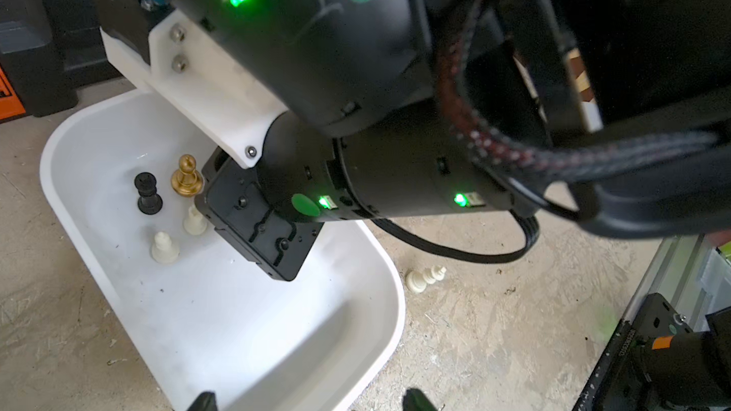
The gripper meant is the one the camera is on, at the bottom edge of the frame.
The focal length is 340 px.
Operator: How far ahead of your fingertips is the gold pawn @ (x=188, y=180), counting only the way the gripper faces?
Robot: Something like 20 centimeters.
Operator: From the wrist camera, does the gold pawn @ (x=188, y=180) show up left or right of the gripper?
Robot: Left, that's it.
